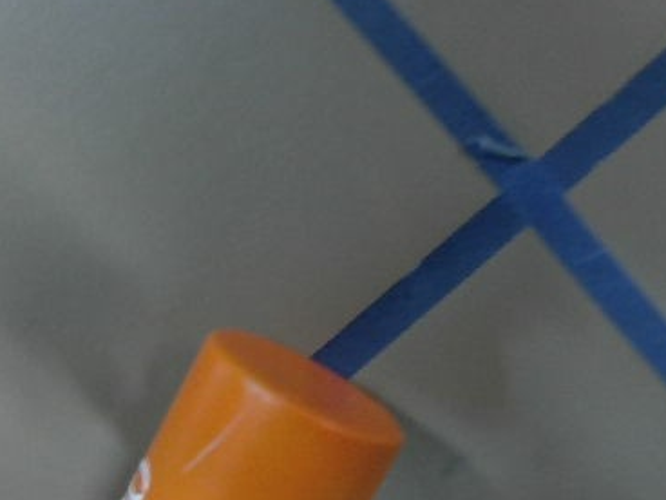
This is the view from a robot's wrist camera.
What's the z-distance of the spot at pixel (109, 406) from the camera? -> 20.8 centimetres
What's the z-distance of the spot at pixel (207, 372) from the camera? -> 17.5 centimetres
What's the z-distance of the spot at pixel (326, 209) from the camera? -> 20.3 centimetres
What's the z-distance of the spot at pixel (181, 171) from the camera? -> 20.3 centimetres
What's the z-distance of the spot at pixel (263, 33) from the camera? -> 20.1 centimetres
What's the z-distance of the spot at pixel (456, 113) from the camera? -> 20.0 centimetres
